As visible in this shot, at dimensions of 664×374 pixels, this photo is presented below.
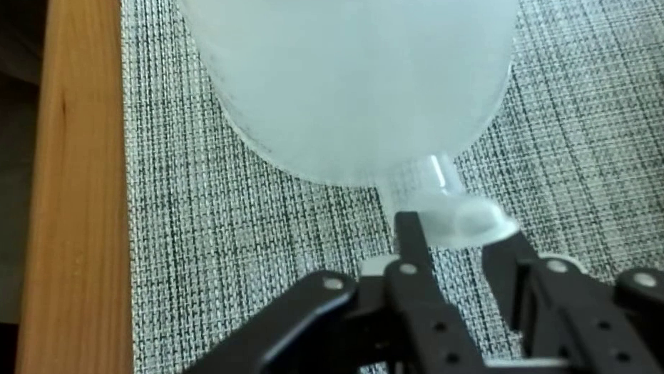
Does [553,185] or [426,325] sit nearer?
[426,325]

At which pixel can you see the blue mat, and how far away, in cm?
(199, 243), 21.0 cm

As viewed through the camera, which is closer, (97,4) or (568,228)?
(568,228)

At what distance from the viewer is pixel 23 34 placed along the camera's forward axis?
0.781m

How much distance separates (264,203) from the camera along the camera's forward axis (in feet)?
0.700

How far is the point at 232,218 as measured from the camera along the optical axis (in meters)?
0.213

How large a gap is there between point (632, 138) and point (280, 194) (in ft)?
0.476

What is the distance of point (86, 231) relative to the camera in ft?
0.712

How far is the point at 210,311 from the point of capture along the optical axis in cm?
20.2

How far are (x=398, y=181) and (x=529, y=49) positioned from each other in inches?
3.68

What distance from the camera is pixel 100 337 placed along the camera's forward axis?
20.3 cm

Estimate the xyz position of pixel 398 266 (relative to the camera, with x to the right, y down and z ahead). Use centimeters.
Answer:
(1.6, 2.0, 12.8)

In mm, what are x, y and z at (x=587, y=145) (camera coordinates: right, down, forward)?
(104, -17, 207)

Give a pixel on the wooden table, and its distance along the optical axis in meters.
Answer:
[78, 208], 0.221 meters

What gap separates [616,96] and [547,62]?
0.032 meters

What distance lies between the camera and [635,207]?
198mm

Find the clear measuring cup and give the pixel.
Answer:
[356,51]

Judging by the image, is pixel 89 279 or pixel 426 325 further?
pixel 89 279

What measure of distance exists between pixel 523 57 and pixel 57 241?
0.209m

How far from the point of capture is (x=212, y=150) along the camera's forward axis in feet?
0.730
